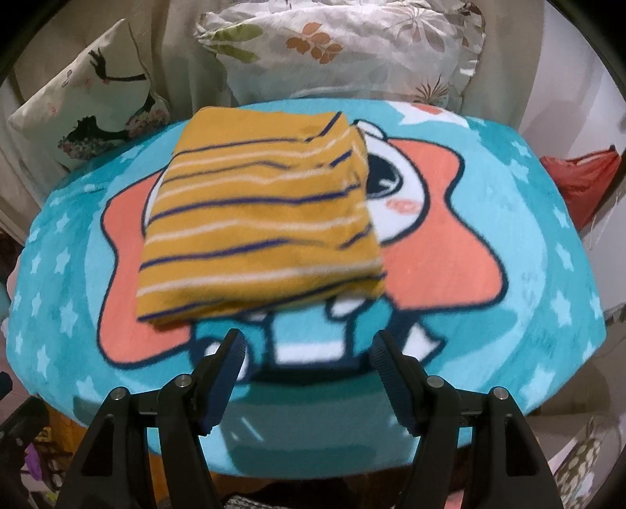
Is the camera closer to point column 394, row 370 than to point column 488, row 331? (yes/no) yes
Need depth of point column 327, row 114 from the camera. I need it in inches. 9.6
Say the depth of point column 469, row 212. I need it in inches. 8.9
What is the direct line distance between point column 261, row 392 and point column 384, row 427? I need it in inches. 3.8
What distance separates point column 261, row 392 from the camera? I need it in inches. 6.4
